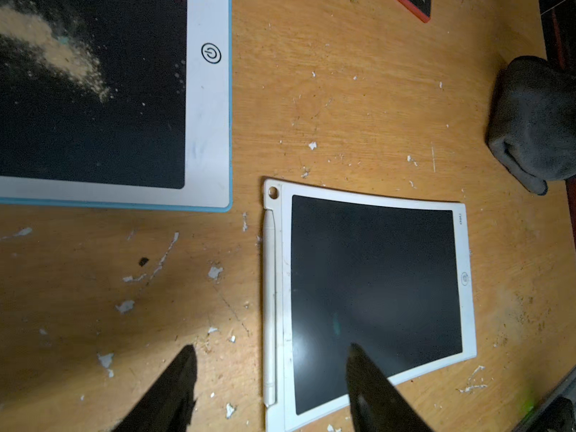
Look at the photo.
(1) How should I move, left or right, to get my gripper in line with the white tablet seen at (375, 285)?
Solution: Right.
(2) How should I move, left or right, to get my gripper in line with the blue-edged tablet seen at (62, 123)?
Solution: Left.
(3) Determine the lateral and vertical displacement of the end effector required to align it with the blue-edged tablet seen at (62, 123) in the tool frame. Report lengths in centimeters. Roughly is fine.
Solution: Left by 10 cm, up by 7 cm.
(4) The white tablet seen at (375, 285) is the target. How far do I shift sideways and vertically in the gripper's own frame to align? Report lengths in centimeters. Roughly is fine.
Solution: Right by 9 cm, down by 5 cm.
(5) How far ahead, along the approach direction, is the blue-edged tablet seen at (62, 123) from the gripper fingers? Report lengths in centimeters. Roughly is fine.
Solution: Roughly 7 cm.
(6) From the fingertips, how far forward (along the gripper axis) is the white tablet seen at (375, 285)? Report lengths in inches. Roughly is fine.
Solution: Roughly 4 in.
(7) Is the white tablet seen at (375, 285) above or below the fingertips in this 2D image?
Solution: Above.
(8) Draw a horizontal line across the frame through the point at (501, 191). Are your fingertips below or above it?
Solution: Below.
